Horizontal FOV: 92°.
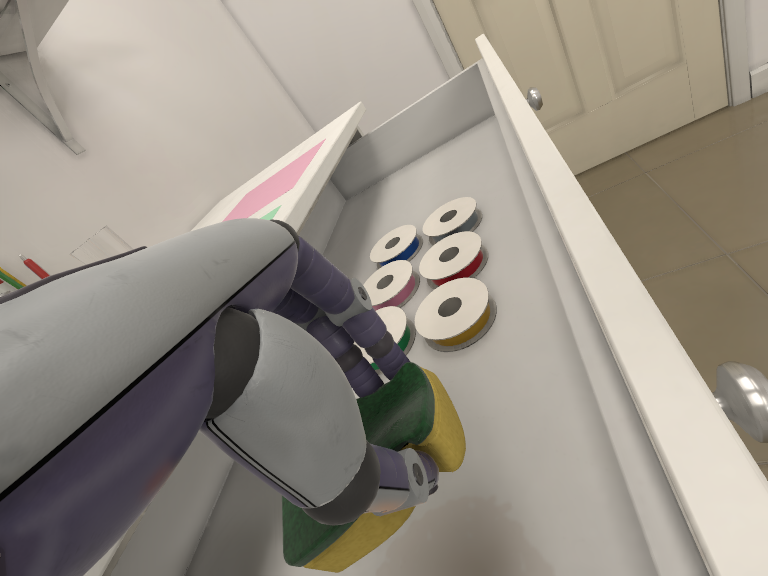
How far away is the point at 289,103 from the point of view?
1549 mm

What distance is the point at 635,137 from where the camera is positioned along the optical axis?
150.9 centimetres

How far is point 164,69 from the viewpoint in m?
1.016

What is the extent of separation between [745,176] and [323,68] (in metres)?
1.496

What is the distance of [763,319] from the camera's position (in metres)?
0.843

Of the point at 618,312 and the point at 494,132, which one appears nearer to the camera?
the point at 618,312

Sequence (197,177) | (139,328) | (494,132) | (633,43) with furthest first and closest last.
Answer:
(633,43) > (197,177) > (494,132) > (139,328)

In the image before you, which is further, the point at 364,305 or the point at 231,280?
the point at 364,305

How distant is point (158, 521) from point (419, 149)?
745mm

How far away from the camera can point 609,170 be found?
1.538 metres

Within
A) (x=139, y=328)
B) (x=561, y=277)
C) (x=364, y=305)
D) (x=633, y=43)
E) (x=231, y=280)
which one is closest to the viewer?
(x=139, y=328)

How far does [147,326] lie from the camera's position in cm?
6.1

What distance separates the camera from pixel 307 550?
161 millimetres

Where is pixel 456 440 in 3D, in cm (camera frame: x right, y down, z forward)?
(3.2, 6.8, 16.5)

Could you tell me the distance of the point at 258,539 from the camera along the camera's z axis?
32.2 cm

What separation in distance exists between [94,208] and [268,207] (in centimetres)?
45.1

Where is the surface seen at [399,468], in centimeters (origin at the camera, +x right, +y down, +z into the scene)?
(0.5, 5.9, 12.2)

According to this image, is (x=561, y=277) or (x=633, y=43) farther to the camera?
(x=633, y=43)

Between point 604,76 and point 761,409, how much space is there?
1644mm

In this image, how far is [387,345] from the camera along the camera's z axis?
0.181 meters

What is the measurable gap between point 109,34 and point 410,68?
974 millimetres

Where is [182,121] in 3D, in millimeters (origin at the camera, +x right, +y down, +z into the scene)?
(-545, -450, 1003)

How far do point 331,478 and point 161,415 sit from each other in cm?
4.8
